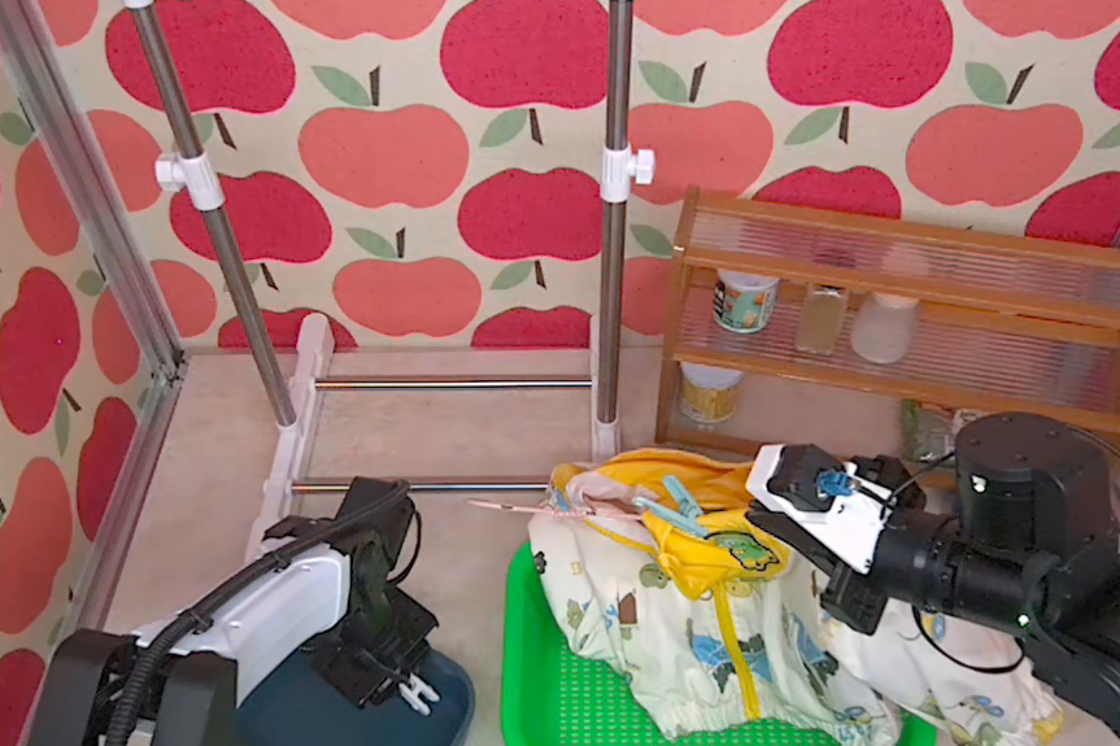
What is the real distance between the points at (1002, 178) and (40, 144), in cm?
105.3
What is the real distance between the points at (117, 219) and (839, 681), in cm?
92.7
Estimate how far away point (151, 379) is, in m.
1.266
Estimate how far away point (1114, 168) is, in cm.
106.4
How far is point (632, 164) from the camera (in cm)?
82.2
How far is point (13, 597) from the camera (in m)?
0.866
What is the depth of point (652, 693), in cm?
88.6
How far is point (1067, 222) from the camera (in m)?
1.122
